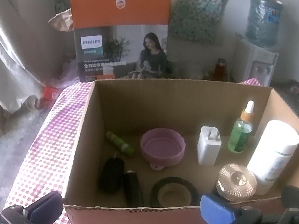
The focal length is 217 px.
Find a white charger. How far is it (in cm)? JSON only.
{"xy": [209, 145], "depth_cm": 29.6}
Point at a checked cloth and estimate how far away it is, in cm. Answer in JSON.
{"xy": [44, 138], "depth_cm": 37.4}
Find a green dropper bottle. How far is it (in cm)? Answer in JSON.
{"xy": [243, 131], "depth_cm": 31.1}
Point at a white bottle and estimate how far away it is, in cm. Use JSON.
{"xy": [274, 153], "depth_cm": 22.5}
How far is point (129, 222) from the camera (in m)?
0.171
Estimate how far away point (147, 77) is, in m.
1.024
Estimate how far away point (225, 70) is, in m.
1.450
